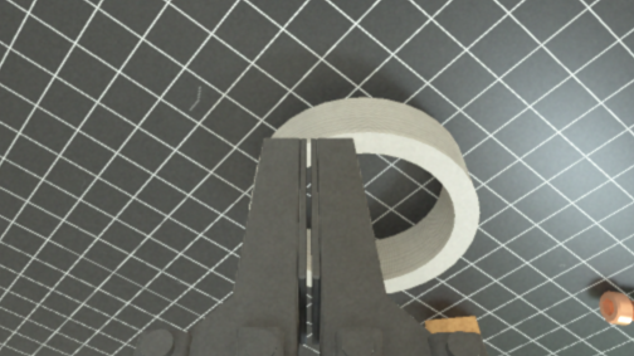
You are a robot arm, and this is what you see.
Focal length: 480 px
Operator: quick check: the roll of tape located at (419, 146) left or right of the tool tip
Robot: Looks like right.
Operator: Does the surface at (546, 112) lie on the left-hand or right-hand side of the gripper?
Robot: Going by the photo, right.
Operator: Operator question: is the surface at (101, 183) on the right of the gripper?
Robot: no
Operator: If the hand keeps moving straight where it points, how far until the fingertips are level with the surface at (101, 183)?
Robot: Approximately 7.8 cm.
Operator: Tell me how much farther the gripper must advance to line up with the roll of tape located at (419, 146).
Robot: Looks like 4.9 cm.
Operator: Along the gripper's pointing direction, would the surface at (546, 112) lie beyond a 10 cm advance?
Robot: no
